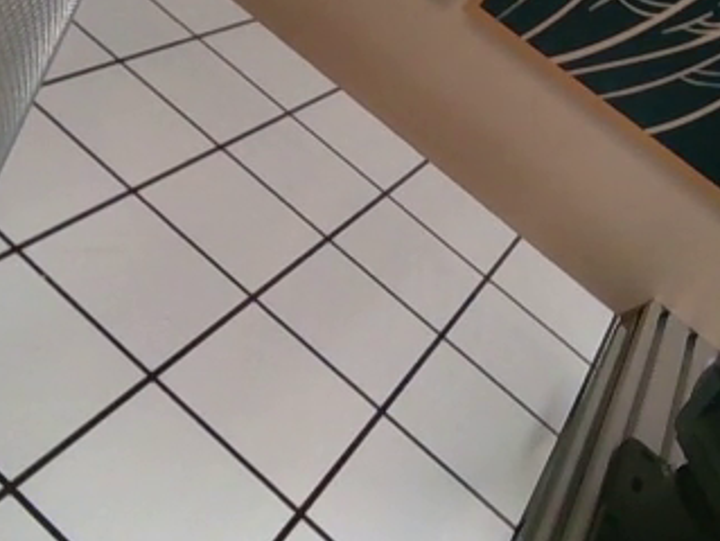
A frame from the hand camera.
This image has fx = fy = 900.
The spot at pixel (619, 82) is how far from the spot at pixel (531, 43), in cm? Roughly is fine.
Somewhere around 8 centimetres.

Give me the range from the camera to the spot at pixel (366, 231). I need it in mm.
644 millimetres, roughly.

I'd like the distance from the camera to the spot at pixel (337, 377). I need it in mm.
522 millimetres, roughly.

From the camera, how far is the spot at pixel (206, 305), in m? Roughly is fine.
0.50 metres or so.

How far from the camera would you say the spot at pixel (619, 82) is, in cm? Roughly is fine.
That's 75 centimetres.

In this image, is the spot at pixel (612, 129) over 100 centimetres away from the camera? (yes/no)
no

